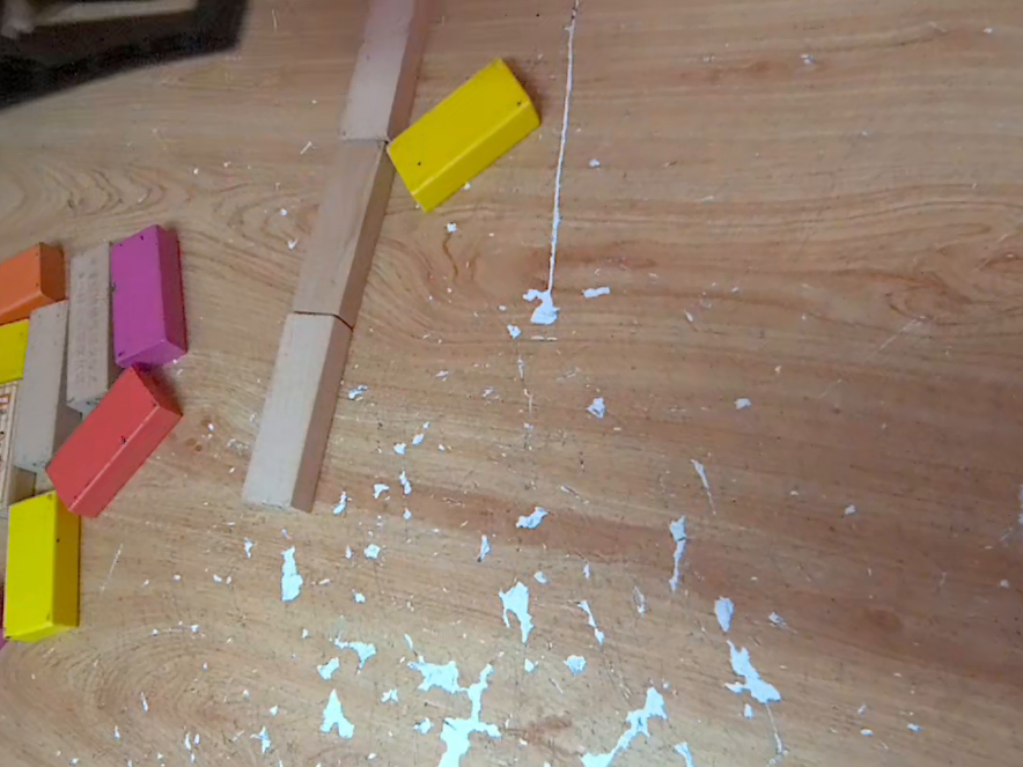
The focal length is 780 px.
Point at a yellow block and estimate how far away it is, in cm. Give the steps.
Position in the image: (462, 133)
Edges: (403, 182), (525, 87)
Apparent span = √((525 - 403)² + (182 - 87)²) = 155 px
Physical span ≈ 6.1 cm
Distance from the camera = focal length · physical span / apparent span = 780 · 6.1 / 155 = 30.7 cm
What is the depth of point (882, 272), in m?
0.262
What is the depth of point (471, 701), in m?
0.274
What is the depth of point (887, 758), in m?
0.227
